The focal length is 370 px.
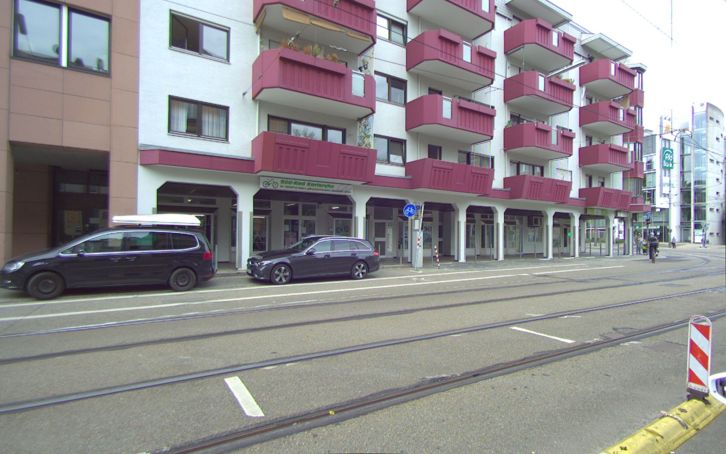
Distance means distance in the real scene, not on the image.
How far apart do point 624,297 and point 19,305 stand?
13146 mm

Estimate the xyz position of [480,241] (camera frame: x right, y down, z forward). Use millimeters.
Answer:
(8193, 805, 26519)

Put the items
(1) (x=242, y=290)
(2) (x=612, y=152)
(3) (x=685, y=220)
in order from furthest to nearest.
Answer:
(3) (x=685, y=220), (2) (x=612, y=152), (1) (x=242, y=290)

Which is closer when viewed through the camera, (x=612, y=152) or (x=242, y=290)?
(x=242, y=290)

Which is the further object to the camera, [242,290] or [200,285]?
[200,285]

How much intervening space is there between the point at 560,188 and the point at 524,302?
17529 mm

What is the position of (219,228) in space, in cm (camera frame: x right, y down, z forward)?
(-669, -7, 1706)

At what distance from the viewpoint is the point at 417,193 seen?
18302mm

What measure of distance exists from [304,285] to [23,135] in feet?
28.9

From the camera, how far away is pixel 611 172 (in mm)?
29095

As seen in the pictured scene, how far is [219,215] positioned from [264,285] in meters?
7.69

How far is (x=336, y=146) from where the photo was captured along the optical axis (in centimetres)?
1427

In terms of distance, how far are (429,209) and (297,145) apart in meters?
12.6

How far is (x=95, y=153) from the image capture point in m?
12.1

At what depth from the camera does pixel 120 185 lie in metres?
11.6

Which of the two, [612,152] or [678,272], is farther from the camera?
[612,152]

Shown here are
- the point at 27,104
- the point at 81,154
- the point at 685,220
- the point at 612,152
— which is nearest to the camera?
the point at 27,104

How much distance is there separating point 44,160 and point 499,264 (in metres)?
19.3

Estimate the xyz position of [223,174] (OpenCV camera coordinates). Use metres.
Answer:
(-5.09, -1.91, 13.34)

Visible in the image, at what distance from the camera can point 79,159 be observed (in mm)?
13250

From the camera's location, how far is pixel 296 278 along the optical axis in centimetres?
1236

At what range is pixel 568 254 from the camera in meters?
25.1

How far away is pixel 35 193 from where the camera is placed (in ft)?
44.4
